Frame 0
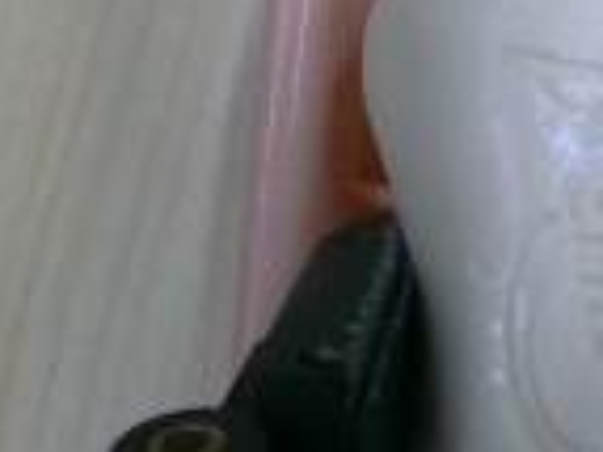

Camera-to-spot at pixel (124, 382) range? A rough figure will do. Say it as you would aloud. Fifteen centimetres
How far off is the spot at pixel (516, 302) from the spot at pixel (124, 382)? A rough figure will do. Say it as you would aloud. Nine centimetres
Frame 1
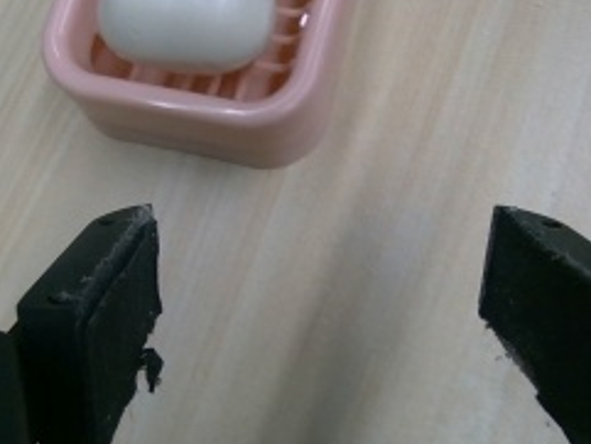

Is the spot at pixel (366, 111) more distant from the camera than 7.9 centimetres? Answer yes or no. Yes
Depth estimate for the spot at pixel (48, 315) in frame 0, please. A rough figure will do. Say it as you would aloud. Sixteen centimetres
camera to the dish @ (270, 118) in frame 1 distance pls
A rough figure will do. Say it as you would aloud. Fourteen centimetres
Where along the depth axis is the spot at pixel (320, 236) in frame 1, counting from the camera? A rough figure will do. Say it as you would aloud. Seventeen centimetres
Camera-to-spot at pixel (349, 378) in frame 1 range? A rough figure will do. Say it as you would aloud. Sixteen centimetres
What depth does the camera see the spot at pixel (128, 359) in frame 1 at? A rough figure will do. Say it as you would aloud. Eight centimetres
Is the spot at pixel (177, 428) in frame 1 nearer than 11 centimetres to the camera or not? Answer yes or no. No
